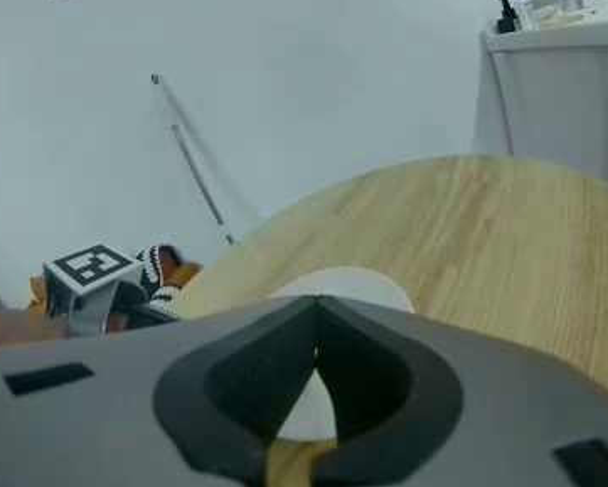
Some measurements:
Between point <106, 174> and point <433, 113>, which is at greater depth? point <106, 174>
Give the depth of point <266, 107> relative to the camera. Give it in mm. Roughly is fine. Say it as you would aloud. six hundred seventy-seven millimetres
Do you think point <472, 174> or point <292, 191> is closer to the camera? point <472, 174>
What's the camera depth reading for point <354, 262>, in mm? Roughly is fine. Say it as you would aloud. three hundred twenty-nine millimetres
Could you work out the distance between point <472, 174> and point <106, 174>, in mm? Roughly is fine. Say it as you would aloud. one thousand one hundred sixteen millimetres
